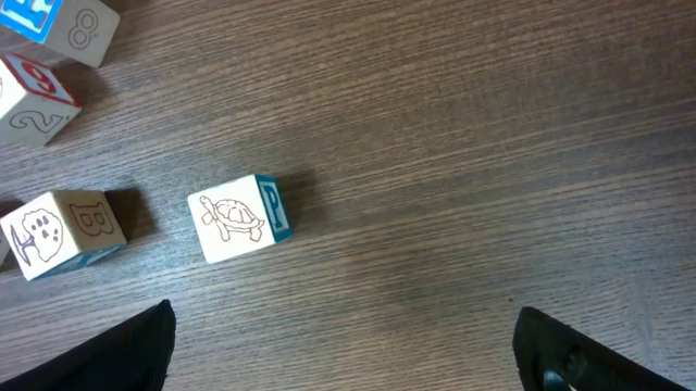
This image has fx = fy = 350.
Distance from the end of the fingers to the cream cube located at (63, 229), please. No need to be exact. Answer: approximately 13 centimetres
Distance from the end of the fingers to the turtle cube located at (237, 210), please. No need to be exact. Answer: approximately 7 centimetres
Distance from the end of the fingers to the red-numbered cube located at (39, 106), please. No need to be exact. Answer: approximately 17 centimetres
